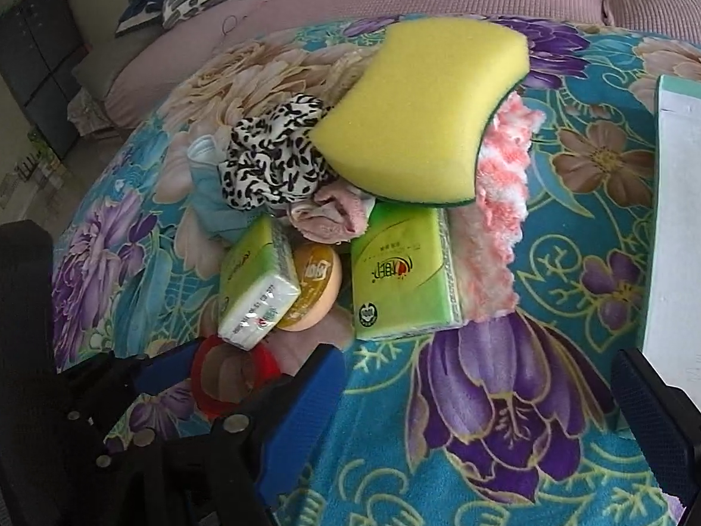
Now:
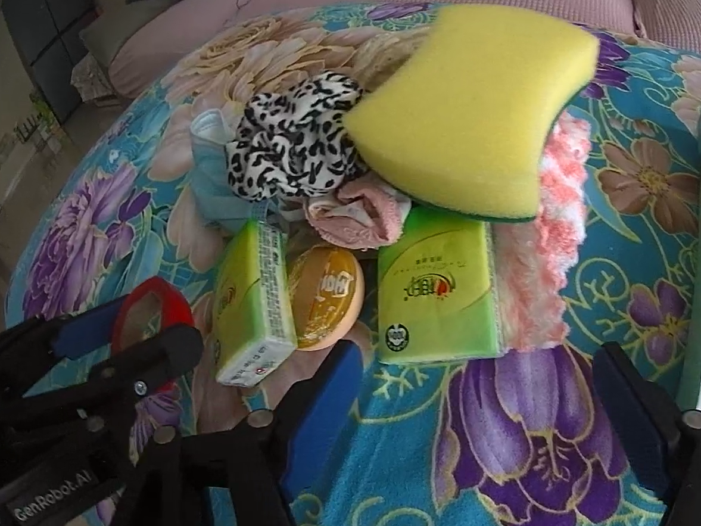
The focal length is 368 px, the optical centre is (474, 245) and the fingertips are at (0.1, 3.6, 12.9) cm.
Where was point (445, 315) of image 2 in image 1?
[405, 292]
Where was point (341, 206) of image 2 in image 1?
[317, 208]
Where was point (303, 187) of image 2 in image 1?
[284, 194]
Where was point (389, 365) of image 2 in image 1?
[367, 342]
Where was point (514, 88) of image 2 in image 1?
[446, 92]
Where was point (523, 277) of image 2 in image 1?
[475, 255]
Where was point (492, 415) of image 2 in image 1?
[456, 381]
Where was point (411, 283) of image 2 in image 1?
[377, 267]
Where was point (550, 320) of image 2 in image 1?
[501, 291]
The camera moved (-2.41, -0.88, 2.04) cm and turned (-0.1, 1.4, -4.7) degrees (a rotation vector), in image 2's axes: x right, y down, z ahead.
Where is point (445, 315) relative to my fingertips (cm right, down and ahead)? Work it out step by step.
In image 1: (405, 292)
Lens distortion: small
Without the rotation = (405, 292) rotated by (0.1, -1.4, 4.7) degrees = (392, 285)
Shift in x = 392 - 445 = -53 px
Pixels from centre = 392 - 474 = -82 px
Depth = (focal length × move right - pixels from centre × move ahead) / shift = (368 × (-2.41) - (-82) × 2.04) / (-53) = (-886.88 - (-167.28)) / (-53) = -719.6 / (-53) = 13.6 cm
Right of the camera = (x - centre x) × depth / focal length = (445 - 474) × 13.6 / 368 = -1.1 cm
Down from the camera = (y - centre y) × depth / focal length = (315 - 245) × 13.6 / 368 = 2.6 cm
From the fingertips = (right, down, depth) - fingertips = (-1.1, 2.6, 13.6) - (0.1, 3.6, 12.9) = (-1.2, -1.0, 0.7) cm
Would the fingertips close on that exact spot? maybe
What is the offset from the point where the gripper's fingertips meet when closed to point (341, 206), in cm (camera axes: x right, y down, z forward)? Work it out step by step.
In image 1: (317, 208)
Lens distortion: too large to triangulate
Estimated depth ≈ 14.6 cm
Right of the camera ≈ -5.6 cm
Down from the camera ≈ -1.6 cm
From the fingertips = (right, down, depth) - fingertips = (-5.6, -1.6, 14.6) - (0.1, 3.6, 12.9) = (-5.7, -5.2, 1.7) cm
Would the fingertips close on that exact spot? no
